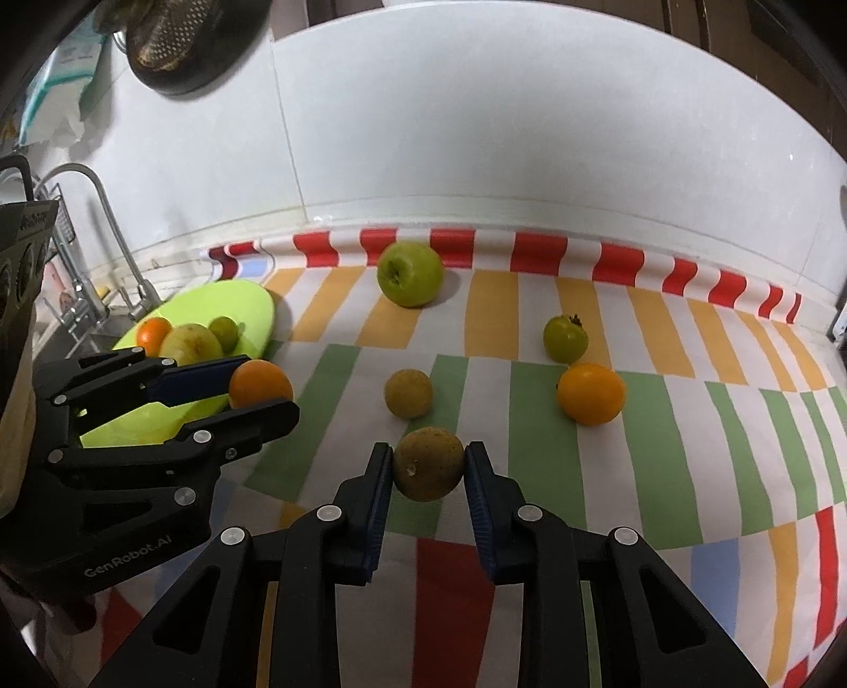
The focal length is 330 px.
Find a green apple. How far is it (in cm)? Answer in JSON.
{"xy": [410, 274], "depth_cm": 21.8}
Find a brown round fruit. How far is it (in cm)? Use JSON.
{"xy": [428, 463], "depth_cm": 10.6}
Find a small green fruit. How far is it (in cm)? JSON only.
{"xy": [566, 339], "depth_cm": 18.2}
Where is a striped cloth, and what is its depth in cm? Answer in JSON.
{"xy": [662, 424], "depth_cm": 15.4}
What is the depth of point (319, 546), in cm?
6.5
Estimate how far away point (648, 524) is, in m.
0.117
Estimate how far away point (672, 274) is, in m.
0.225
